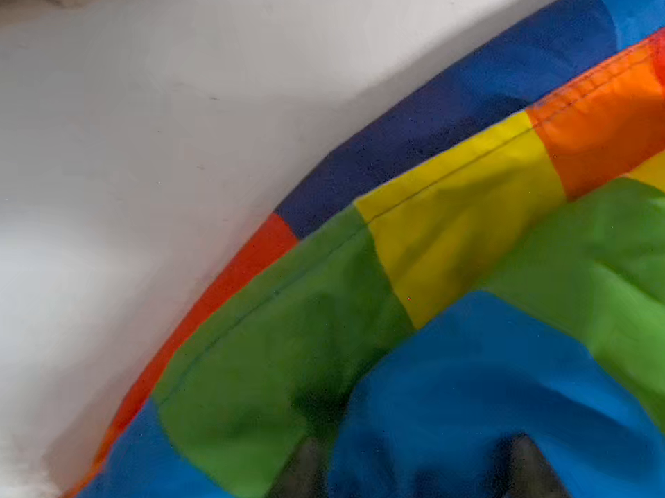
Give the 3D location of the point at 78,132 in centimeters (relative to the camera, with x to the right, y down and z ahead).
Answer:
(-6.9, -3.2, 14.2)

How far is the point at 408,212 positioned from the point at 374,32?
0.206ft

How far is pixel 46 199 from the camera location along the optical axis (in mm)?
144

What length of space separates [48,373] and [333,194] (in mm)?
92

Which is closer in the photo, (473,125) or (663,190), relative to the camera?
(663,190)

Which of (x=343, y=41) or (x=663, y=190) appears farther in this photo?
(x=343, y=41)

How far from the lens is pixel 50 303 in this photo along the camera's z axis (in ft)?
0.490

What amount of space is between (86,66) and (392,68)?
90mm

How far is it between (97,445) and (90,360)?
2.4 centimetres

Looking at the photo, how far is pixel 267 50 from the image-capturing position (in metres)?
0.147

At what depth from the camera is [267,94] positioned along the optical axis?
0.150 meters

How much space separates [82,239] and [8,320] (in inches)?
1.05

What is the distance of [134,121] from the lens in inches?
5.69

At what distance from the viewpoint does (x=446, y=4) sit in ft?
0.507

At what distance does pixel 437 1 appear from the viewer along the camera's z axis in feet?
0.504

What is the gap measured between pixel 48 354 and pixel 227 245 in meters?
0.054

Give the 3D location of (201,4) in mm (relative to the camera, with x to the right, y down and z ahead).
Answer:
(-38, -69, 142)

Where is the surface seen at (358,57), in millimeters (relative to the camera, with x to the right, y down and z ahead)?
(9, -61, 152)

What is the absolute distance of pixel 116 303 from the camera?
15.3cm

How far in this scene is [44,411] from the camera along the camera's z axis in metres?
0.155
